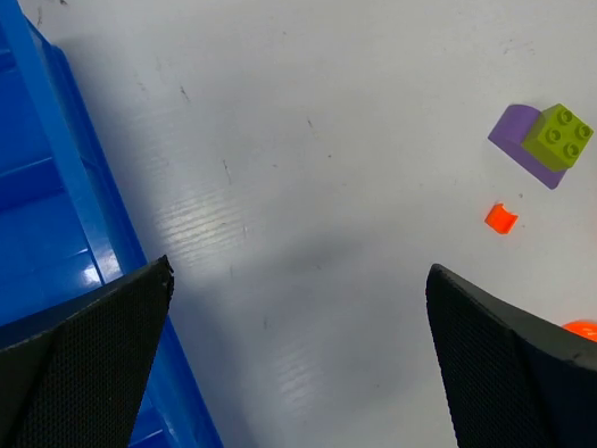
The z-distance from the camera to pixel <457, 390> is 11.5 cm.
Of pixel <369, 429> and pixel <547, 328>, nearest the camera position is pixel <547, 328>.
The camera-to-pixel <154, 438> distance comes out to 27.4 cm.
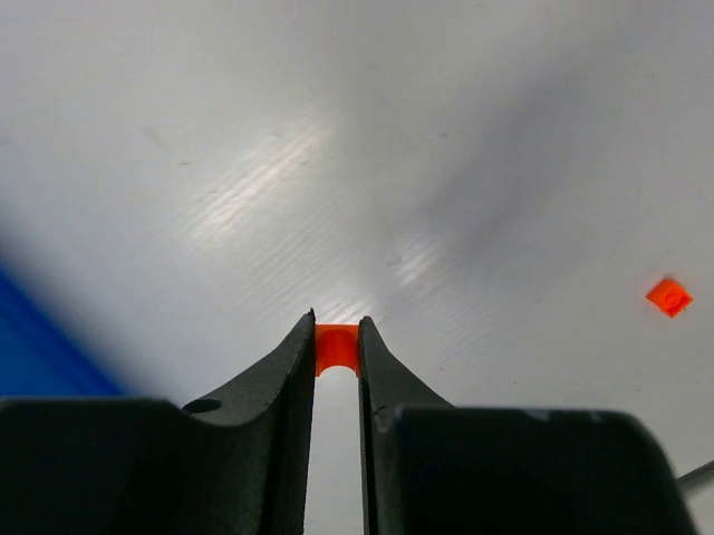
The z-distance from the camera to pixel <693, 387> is 27.3 cm.
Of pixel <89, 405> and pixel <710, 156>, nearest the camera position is pixel <89, 405>.
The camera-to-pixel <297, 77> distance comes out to 23.3 cm.
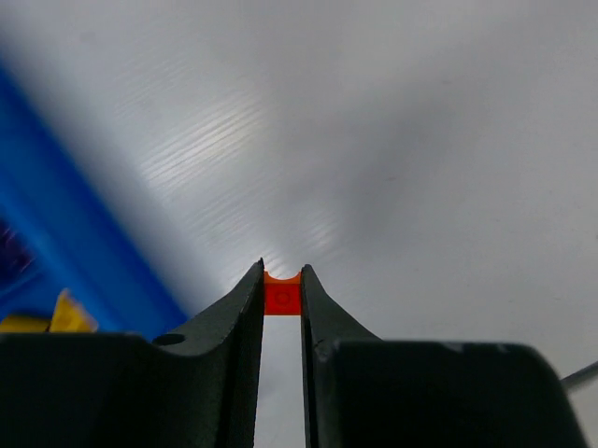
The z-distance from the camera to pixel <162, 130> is 26.1 cm.
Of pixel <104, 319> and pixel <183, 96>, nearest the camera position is pixel <104, 319>.
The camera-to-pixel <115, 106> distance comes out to 25.6 cm.
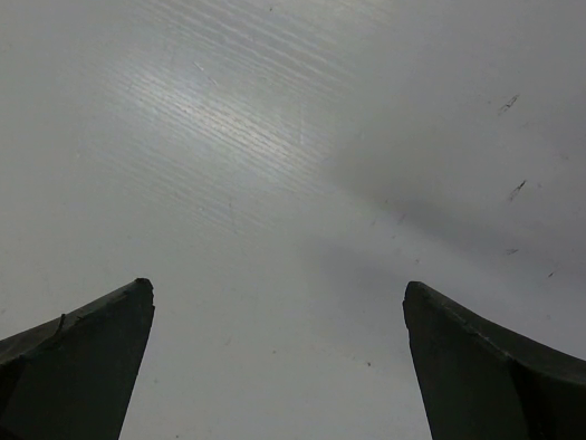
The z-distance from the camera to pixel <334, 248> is 22.9 cm.
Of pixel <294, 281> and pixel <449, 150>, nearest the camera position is pixel <449, 150>.
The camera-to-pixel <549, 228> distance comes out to 18.9 cm.
